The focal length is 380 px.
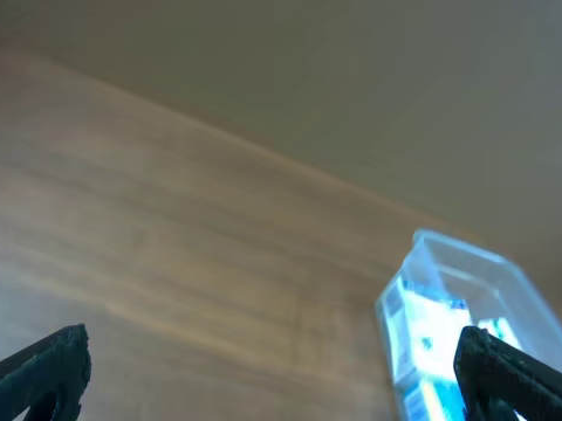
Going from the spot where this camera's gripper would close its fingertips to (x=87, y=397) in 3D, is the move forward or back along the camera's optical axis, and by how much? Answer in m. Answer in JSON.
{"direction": "forward", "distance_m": 0.141}

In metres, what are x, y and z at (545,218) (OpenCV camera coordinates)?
(0.446, 0.013, 0.644)

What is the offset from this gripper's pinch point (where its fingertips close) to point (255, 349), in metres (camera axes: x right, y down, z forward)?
(-0.019, 0.081, 0.220)

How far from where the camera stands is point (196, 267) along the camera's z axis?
357mm

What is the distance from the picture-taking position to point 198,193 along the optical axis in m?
0.448

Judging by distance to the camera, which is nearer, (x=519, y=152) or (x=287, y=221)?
(x=287, y=221)

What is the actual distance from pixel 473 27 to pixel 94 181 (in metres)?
0.497

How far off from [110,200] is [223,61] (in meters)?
0.277

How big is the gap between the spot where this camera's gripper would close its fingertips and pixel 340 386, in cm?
25.8

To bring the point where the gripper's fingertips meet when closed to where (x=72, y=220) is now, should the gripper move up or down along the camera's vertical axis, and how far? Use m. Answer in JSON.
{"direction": "up", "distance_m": 0.025}

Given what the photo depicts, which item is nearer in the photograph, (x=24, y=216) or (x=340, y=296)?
(x=24, y=216)

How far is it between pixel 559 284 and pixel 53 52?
0.913 metres

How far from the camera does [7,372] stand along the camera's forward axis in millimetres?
67

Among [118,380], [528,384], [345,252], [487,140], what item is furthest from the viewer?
[487,140]

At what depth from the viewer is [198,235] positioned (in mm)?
392

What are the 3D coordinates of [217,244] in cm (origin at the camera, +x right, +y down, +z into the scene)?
(-6.6, 3.6, 39.3)

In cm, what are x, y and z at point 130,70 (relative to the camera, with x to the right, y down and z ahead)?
(-22.7, -21.1, 56.6)

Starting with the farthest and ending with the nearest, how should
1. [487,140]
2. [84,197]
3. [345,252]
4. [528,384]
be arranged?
[487,140] > [345,252] > [84,197] > [528,384]

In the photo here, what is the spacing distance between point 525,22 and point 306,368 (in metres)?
0.496

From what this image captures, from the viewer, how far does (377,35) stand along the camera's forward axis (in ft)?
1.661

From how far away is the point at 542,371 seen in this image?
0.229 feet

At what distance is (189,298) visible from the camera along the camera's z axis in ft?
1.071

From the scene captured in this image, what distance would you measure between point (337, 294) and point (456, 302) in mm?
122

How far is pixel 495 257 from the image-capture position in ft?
1.299

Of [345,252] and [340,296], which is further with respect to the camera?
[345,252]

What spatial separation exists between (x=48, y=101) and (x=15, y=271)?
28.3 cm

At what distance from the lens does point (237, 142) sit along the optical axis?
0.590m
